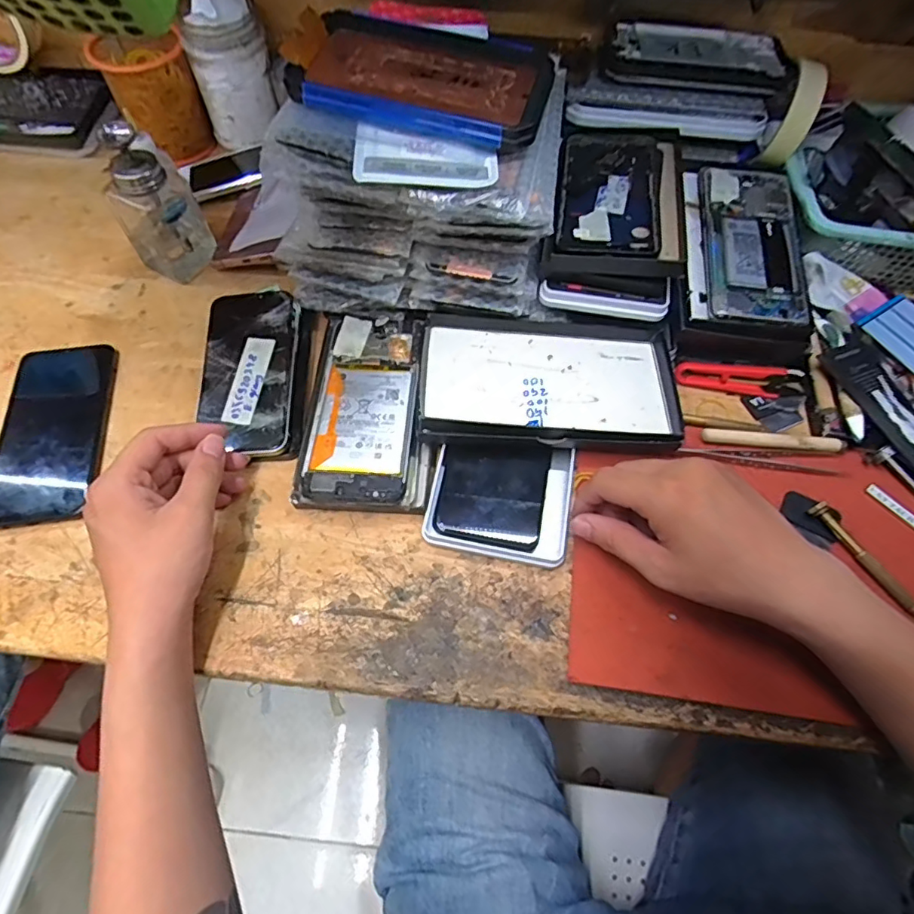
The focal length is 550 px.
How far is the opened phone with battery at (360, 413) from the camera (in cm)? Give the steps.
Opposite edges: (363, 319), (363, 510)
Physical size across the view ≈ 14.7 cm
Apparent size = 510 - 319 = 191 px
Distance from the camera = focal length * physical size / apparent size = 550 * 14.7 / 191 = 42.3 cm
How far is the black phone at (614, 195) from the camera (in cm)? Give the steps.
Opposite edges: (607, 133), (607, 255)
Physical size across the view ≈ 10.0 cm
Apparent size = 255 - 133 = 122 px
Distance from the camera = focal length * physical size / apparent size = 550 * 10.0 / 122 = 45.1 cm
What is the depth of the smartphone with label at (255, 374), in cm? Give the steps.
Opposite edges: (265, 290), (250, 457)
Physical size across the view ≈ 13.2 cm
Apparent size = sqrt((265 - 250)^2 + (457 - 290)^2) = 168 px
Distance from the camera = focal length * physical size / apparent size = 550 * 13.2 / 168 = 43.2 cm
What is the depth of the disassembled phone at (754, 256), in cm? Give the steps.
Opposite edges: (746, 169), (746, 323)
Physical size across the view ≈ 13.0 cm
Apparent size = 323 - 169 = 154 px
Distance from the camera = focal length * physical size / apparent size = 550 * 13.0 / 154 = 46.4 cm
